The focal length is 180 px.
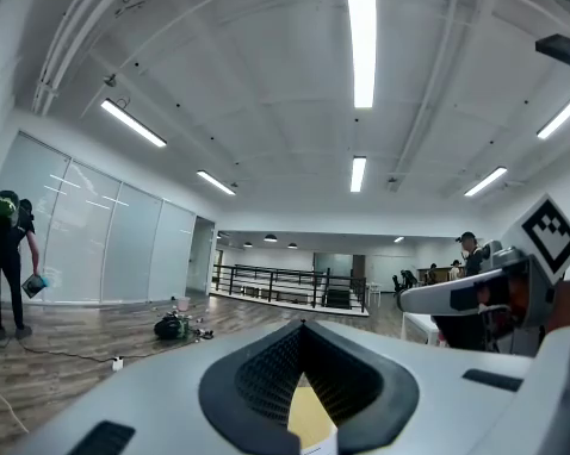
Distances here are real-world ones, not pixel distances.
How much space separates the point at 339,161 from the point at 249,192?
2.994 meters

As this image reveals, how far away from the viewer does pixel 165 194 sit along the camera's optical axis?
12.974ft

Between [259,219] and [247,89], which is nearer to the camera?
[247,89]

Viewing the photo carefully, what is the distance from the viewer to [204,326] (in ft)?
8.746

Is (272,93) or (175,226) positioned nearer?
(272,93)

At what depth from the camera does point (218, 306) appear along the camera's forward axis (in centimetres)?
407.8

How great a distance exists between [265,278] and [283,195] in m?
2.532

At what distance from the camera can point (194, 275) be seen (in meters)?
5.387

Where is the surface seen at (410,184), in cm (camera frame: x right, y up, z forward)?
(331.8, 120.7, 410.8)

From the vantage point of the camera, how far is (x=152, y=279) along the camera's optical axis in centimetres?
362.8

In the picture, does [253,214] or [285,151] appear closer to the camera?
[285,151]

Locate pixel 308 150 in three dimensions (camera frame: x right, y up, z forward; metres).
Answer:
(0.489, 1.695, 3.788)

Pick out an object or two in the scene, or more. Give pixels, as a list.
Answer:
- yellow table (305, 412)

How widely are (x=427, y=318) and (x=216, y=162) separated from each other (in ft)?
16.151

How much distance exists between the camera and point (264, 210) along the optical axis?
18.079ft

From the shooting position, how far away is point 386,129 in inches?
106.98

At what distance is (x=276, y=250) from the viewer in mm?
5878

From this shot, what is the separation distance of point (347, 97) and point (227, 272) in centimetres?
570.9
